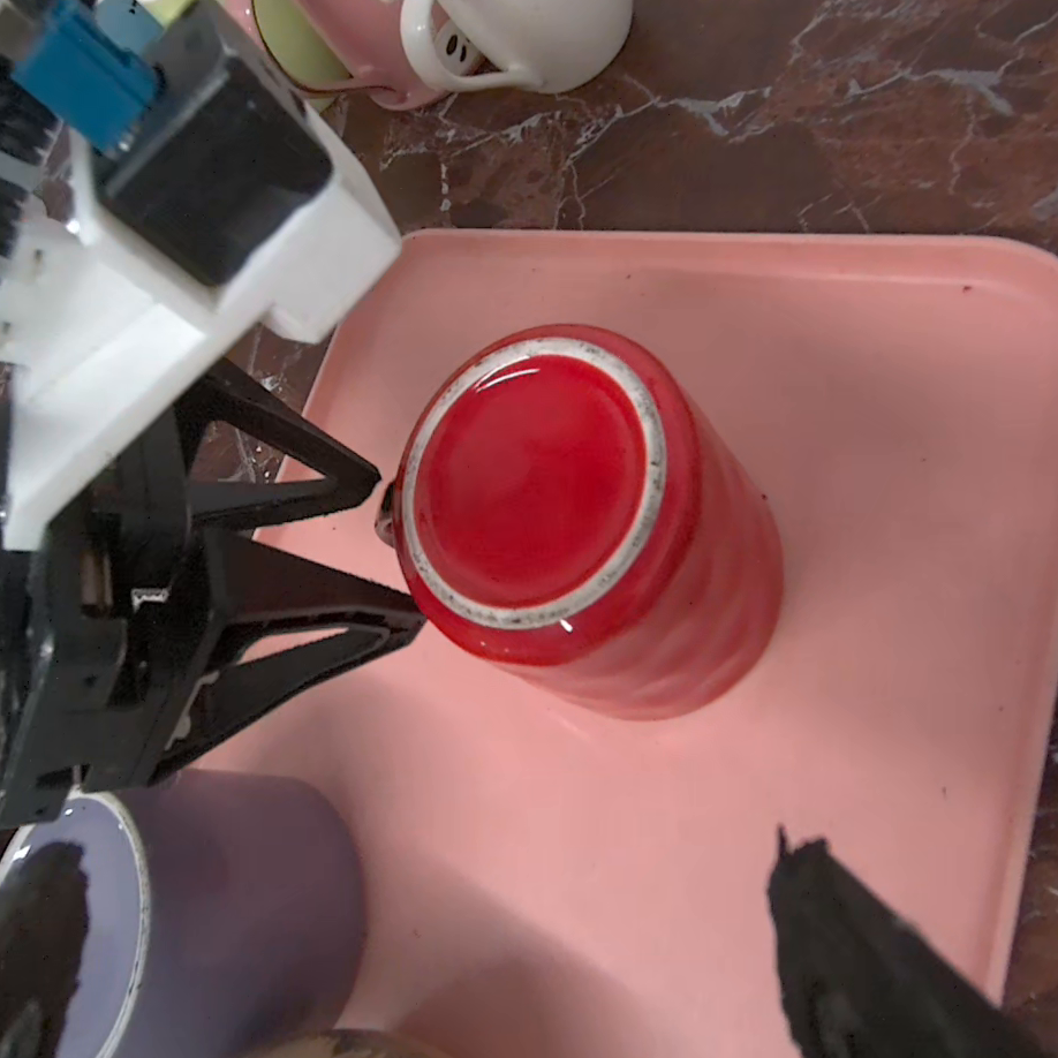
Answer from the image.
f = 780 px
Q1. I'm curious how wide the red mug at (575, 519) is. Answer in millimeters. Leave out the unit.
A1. 75

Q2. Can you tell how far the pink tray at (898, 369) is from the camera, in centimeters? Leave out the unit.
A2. 23.3

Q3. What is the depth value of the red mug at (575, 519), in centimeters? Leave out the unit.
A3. 17.8

